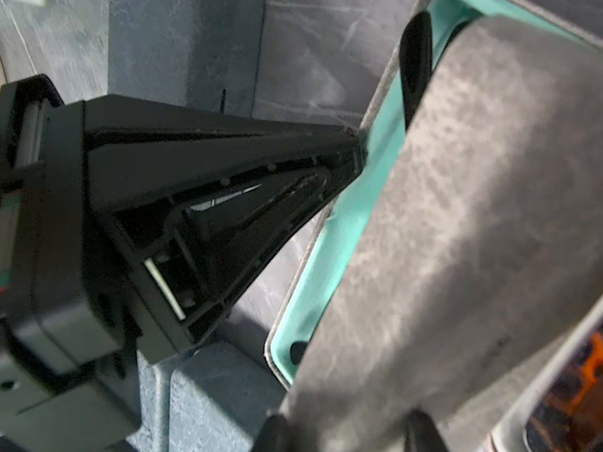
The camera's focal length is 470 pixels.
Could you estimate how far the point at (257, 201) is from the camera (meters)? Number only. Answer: 0.144
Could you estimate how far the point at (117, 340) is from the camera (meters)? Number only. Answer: 0.102
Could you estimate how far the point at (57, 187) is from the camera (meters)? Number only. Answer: 0.116
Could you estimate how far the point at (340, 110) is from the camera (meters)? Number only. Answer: 0.173
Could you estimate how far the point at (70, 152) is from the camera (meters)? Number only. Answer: 0.121
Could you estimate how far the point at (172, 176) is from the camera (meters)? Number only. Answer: 0.119
